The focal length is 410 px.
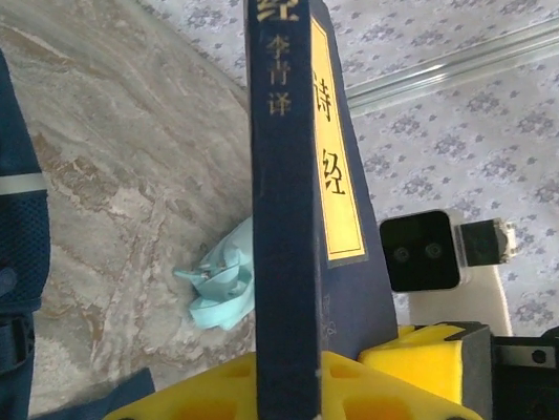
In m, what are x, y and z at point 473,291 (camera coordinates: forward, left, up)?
(0.210, -0.100, -0.042)

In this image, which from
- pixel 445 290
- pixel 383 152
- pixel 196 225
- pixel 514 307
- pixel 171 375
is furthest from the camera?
pixel 383 152

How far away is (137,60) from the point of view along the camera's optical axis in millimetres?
466

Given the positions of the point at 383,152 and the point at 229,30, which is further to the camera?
the point at 383,152

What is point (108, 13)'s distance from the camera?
17.27 inches

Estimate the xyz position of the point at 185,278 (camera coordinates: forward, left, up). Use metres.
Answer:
(0.457, 0.105, -0.077)

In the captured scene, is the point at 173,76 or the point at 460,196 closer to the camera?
the point at 173,76

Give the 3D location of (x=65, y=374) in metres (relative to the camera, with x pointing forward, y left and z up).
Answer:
(0.309, 0.164, -0.125)

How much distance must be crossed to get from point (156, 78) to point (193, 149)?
0.309 ft

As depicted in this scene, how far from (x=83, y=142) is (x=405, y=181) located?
521mm

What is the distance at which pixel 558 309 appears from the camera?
0.572 m

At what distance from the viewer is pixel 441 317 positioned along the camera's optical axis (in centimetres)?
21.4

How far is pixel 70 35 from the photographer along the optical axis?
386 millimetres

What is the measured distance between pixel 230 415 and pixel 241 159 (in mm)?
579

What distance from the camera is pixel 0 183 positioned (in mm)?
238

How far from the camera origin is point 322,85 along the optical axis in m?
0.155

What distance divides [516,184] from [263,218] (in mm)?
684

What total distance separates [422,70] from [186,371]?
608 mm

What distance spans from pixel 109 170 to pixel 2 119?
0.153m

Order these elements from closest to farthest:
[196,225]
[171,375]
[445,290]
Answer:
[445,290]
[171,375]
[196,225]

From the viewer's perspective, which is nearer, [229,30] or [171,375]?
[171,375]

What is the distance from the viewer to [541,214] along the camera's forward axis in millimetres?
607

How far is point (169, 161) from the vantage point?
1.566 ft
